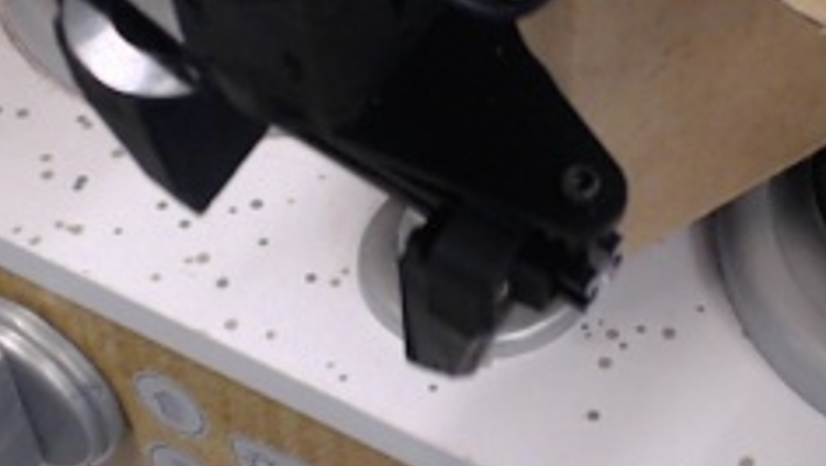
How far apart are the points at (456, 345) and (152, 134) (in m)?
0.061
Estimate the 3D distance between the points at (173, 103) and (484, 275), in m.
0.071
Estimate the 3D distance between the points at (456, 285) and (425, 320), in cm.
2.4
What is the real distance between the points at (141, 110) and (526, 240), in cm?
7.0
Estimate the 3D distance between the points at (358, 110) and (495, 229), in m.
0.026
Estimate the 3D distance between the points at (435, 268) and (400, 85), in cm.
2.6
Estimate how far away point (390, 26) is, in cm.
28.4
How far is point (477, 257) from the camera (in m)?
0.296
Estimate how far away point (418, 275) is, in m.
0.303
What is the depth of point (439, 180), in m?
0.286
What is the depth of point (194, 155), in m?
0.356
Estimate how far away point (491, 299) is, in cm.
30.0
